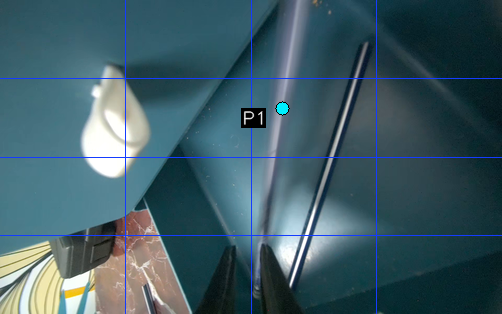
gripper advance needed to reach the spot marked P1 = 3 in
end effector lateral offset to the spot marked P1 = right by 1 in
